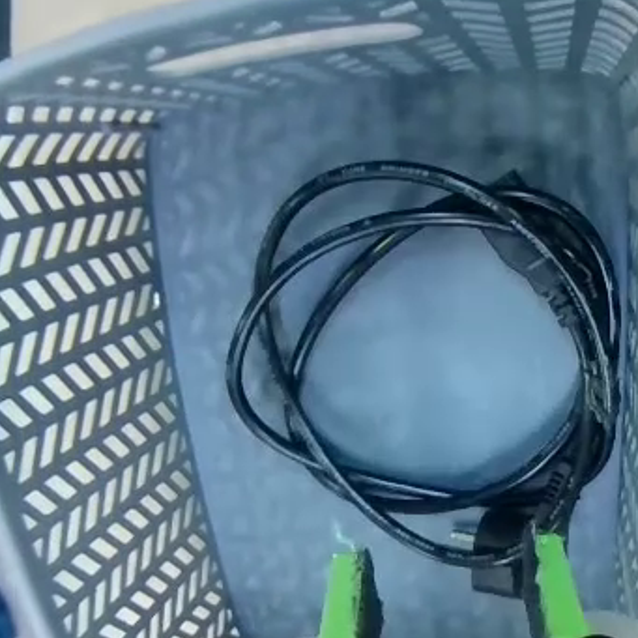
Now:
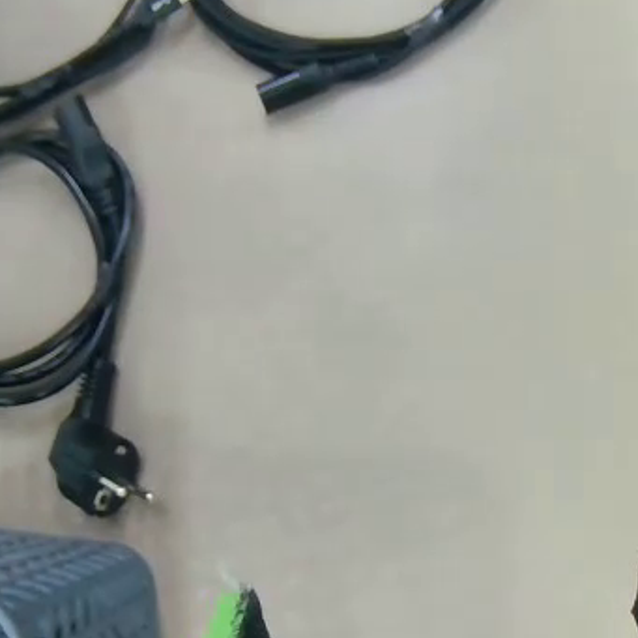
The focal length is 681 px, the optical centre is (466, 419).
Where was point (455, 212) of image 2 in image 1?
out of view
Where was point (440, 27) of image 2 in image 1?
out of view
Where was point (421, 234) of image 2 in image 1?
out of view
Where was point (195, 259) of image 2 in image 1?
out of view
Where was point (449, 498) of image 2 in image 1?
out of view
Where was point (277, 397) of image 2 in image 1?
out of view
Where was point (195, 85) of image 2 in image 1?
out of view
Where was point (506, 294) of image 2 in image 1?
out of view
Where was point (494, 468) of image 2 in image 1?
out of view
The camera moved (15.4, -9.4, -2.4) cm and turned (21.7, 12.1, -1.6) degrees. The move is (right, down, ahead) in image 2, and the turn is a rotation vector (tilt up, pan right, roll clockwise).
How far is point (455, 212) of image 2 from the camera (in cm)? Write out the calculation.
Match in image 1: out of view, so can't triangulate
Estimated depth: about 29.2 cm
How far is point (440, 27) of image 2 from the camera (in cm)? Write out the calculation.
Match in image 1: out of view, so can't triangulate
Estimated depth: about 27.9 cm
